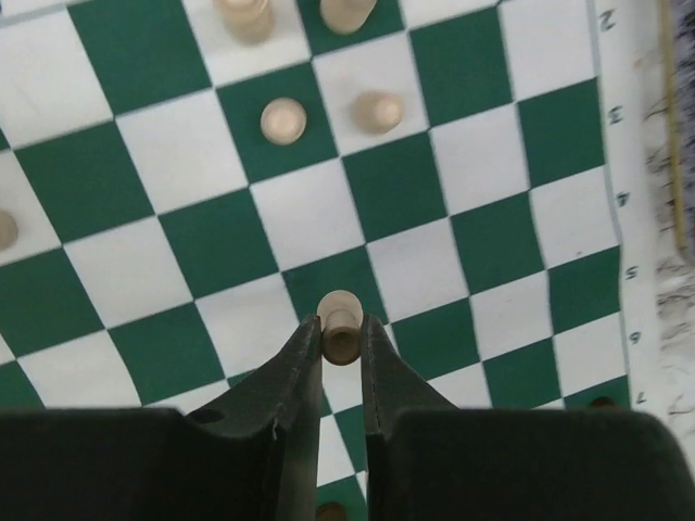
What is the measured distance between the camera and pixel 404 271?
20.2cm

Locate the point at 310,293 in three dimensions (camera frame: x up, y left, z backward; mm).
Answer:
(-14, 16, -199)

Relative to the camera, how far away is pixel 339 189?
18.8cm

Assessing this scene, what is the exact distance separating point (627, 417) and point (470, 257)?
174 mm

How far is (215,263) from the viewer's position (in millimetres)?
191

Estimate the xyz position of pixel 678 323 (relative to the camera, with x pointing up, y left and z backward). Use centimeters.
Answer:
(-3.2, -16.9, -23.1)

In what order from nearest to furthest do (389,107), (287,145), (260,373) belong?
(260,373)
(389,107)
(287,145)

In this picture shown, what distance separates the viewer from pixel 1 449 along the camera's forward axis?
3.3cm

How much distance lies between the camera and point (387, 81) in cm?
17.9

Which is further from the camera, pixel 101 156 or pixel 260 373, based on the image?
pixel 101 156

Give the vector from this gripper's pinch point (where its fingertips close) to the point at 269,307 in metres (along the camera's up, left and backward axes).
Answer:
(0.001, 0.031, -0.050)

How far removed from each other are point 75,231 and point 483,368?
0.602 ft

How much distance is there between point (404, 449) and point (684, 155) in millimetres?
222

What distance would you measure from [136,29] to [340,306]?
0.388 ft

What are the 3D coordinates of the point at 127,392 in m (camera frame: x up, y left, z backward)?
(-0.056, 0.093, -0.202)

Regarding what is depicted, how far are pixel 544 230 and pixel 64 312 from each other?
202 millimetres

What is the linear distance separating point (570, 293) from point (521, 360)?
0.129 ft

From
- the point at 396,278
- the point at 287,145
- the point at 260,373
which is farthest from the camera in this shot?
the point at 396,278

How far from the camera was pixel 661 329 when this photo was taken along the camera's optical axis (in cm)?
23.1

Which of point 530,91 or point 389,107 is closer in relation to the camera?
point 389,107

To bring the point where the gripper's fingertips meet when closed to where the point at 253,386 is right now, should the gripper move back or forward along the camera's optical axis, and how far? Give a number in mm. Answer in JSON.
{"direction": "back", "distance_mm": 60}

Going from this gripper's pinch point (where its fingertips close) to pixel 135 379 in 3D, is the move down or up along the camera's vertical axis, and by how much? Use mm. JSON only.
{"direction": "down", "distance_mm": 30}

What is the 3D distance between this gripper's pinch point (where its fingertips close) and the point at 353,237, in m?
0.055

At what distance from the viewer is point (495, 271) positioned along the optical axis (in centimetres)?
20.7

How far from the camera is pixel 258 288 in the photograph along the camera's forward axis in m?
0.196

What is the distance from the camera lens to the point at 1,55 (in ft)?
0.531

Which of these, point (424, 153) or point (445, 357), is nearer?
point (424, 153)
